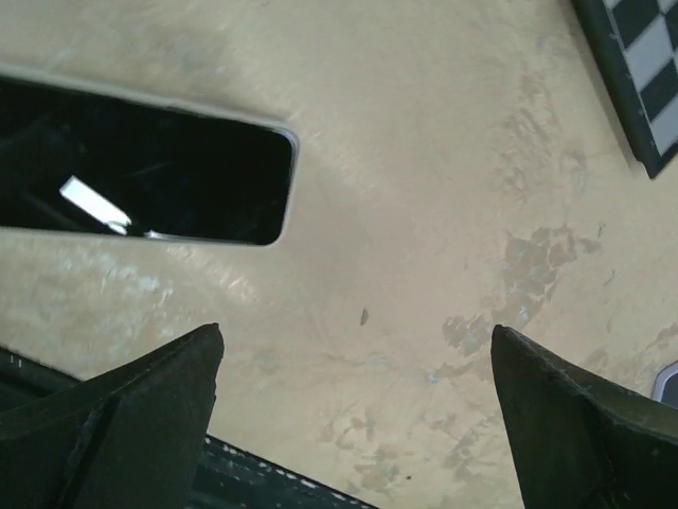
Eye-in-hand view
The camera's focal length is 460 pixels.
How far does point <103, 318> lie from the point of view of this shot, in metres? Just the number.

0.27

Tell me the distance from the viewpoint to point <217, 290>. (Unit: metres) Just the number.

0.29

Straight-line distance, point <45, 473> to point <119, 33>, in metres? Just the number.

0.20

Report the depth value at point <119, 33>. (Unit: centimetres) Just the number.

21

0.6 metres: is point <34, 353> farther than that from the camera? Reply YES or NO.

NO.

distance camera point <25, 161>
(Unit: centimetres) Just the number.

22

